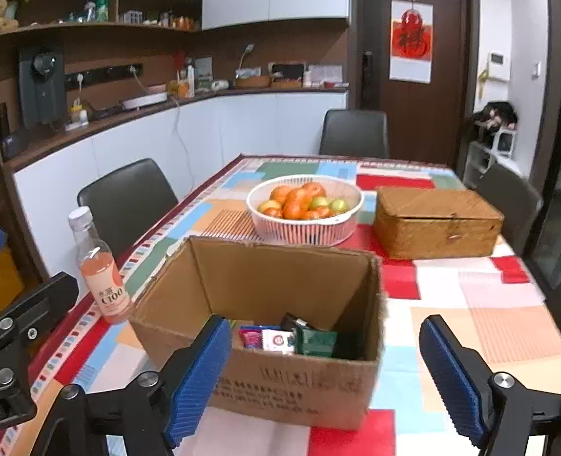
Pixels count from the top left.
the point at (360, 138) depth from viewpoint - 163 centimetres
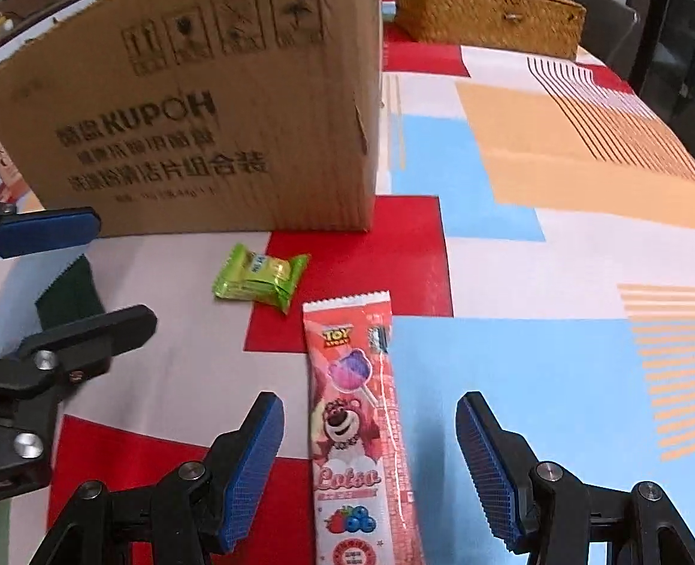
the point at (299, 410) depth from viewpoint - 15 centimetres
